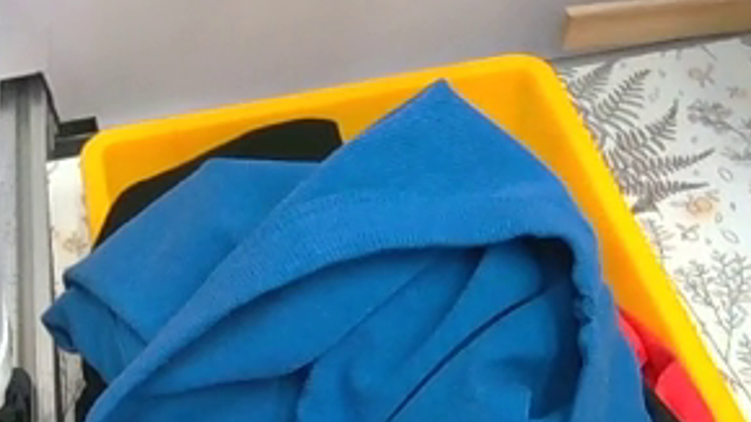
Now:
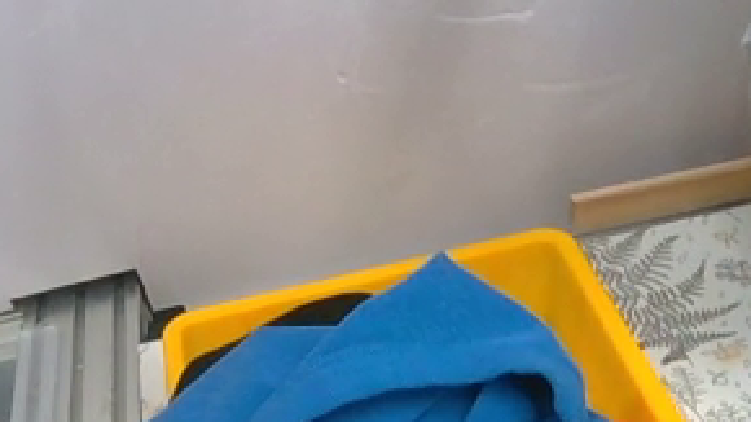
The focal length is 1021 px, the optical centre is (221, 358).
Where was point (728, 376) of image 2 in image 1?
[699, 232]
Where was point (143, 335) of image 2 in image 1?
[51, 150]
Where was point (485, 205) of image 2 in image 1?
[441, 22]
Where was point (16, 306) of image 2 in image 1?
out of view
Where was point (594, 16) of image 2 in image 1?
out of view
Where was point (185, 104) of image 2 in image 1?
out of view
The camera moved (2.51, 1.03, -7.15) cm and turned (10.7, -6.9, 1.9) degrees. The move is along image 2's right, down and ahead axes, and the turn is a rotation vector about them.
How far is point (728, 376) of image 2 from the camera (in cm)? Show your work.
In image 1: (699, 232)
Lens distortion: small
Without the rotation = (699, 232) rotated by (-10.7, 6.9, -1.9) degrees = (853, 403)
Parallax in x = 853 - 728 = 125 px
Pixels from centre = 853 - 221 = 632 px
Depth = (focal length * move right - pixels from centre * move ahead) / parallax = (1021 * 2.51 - 632 * (-7.15)) / 125 = (2562.71 - (-4518.8)) / 125 = 7081.51 / 125 = 56.7 cm
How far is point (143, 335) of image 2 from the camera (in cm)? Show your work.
In image 1: (51, 150)
Lens distortion: small
Without the rotation = (51, 150) rotated by (-10.7, 6.9, -1.9) degrees = (174, 349)
Parallax in x = 174 - 143 = 31 px
Pixels from centre = 174 - 221 = -47 px
Depth = (focal length * move right - pixels from centre * move ahead) / parallax = (1021 * 2.51 - (-47) * (-7.15)) / 31 = (2562.71 - 336.05) / 31 = 2226.66 / 31 = 71.8 cm
